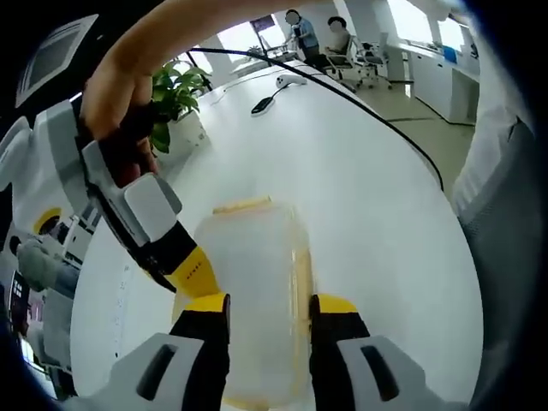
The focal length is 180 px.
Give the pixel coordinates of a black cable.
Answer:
(359, 104)

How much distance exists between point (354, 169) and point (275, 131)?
220mm

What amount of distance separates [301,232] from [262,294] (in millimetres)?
87

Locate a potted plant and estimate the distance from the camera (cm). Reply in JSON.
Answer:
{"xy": [175, 90], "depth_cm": 37.0}

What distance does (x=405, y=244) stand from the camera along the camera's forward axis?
160 mm

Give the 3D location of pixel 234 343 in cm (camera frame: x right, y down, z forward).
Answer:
(-4.1, 14.8, 16.2)

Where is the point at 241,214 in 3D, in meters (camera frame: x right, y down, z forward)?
(-0.045, 0.003, 0.272)

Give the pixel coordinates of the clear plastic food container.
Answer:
(257,283)

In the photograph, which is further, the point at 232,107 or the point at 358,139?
the point at 232,107

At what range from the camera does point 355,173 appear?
24.1 cm

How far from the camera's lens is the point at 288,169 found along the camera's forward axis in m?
0.294

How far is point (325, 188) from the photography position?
0.803 ft

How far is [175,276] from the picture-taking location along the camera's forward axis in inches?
3.31

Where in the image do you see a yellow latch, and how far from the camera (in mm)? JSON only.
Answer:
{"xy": [241, 205], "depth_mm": 280}

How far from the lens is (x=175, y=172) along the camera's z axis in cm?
46.3

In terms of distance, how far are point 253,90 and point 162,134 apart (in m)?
0.562

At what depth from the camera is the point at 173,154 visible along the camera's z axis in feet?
1.581

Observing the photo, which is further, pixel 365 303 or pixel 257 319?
pixel 257 319

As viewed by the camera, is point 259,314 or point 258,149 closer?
point 259,314

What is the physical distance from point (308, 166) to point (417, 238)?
19.6 centimetres

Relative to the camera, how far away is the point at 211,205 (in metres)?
0.311

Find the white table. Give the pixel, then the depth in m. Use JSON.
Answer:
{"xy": [377, 205], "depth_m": 0.200}
